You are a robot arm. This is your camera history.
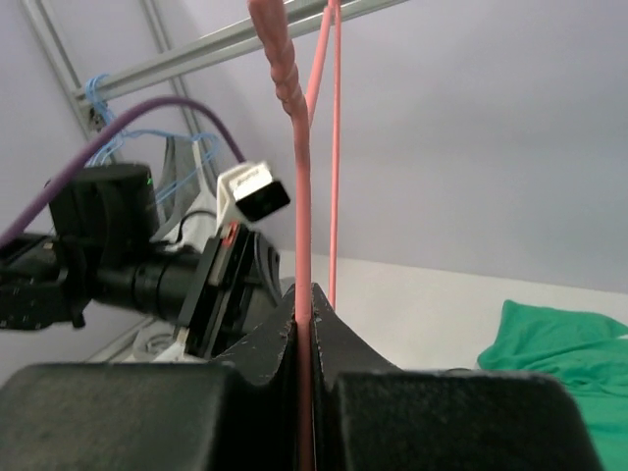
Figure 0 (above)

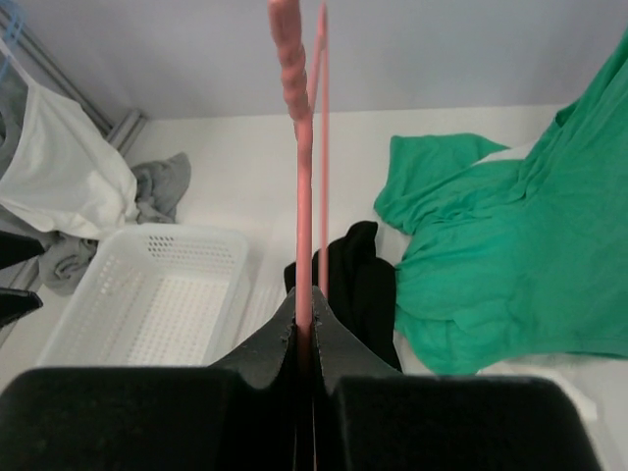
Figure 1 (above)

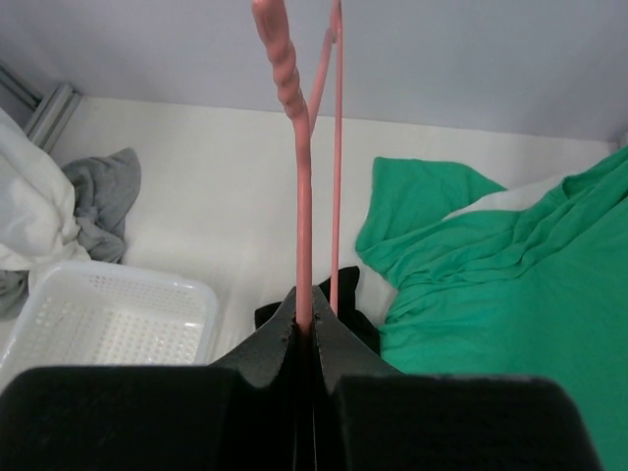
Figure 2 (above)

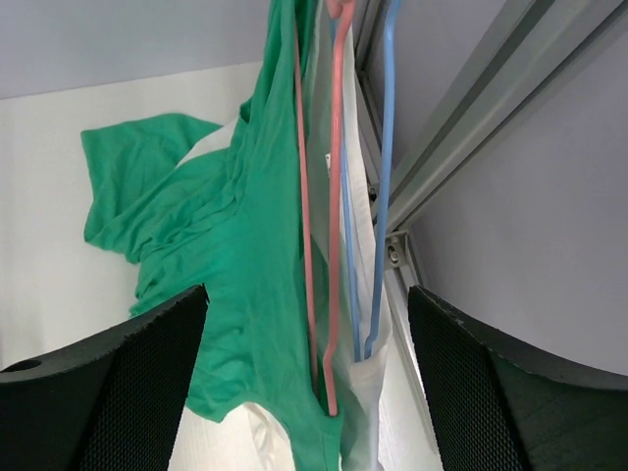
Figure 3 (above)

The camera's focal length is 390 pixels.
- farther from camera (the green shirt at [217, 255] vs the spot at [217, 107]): spot at [217, 107]
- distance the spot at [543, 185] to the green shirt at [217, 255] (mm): 347
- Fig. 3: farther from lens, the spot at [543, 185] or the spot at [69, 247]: spot at [69, 247]
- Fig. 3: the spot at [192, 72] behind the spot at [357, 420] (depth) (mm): 414
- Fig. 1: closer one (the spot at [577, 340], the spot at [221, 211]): spot at [577, 340]
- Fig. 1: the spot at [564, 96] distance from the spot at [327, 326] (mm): 716
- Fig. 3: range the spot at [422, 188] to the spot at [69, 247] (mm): 470
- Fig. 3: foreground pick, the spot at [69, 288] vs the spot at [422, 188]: spot at [422, 188]
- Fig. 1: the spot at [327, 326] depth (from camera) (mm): 103
